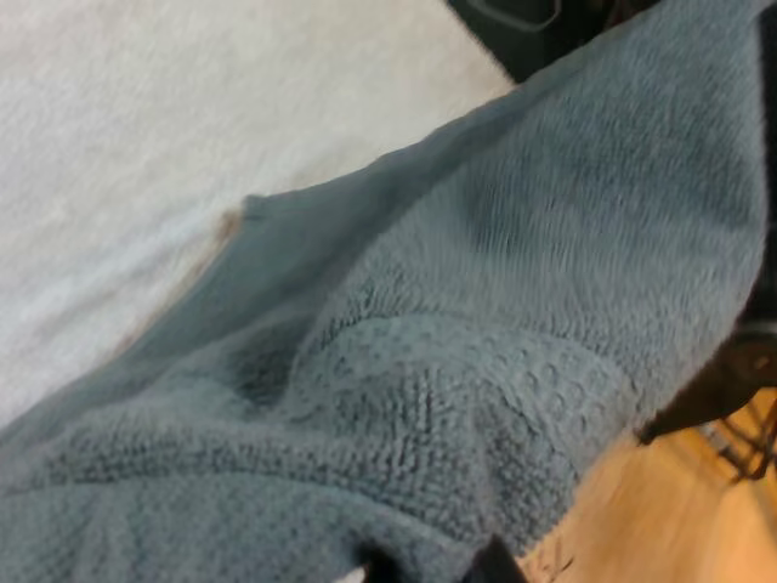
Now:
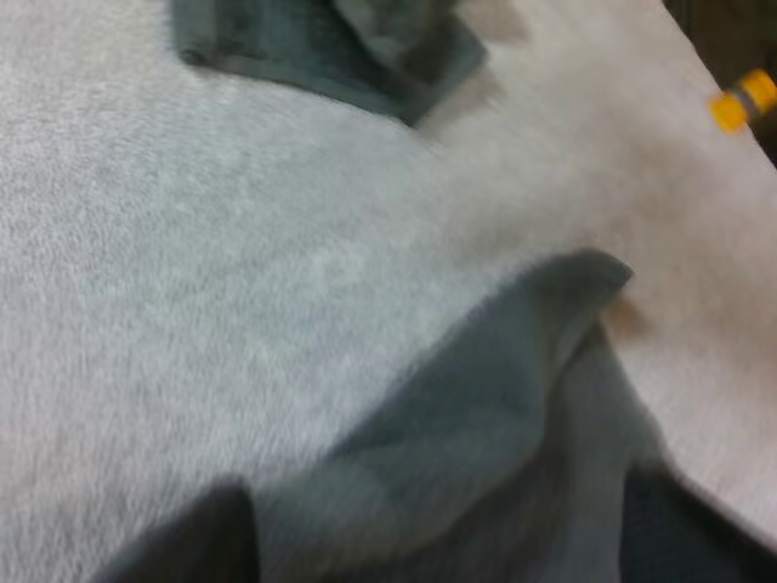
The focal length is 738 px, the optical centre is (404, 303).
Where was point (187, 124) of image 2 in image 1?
out of view
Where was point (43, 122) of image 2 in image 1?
out of view
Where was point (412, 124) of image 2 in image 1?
out of view
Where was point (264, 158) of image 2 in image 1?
out of view
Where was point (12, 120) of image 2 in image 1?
out of view
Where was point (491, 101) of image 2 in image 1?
out of view
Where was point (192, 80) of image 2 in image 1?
out of view
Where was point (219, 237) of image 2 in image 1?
out of view
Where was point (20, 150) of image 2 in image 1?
out of view
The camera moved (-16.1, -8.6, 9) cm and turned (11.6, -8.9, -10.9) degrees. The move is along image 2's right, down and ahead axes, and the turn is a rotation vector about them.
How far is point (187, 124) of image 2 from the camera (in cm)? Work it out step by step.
In image 1: out of view, so can't triangulate
Estimated depth: about 28.2 cm
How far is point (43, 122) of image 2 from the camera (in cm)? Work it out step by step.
In image 1: out of view, so can't triangulate
Estimated depth: about 25.2 cm
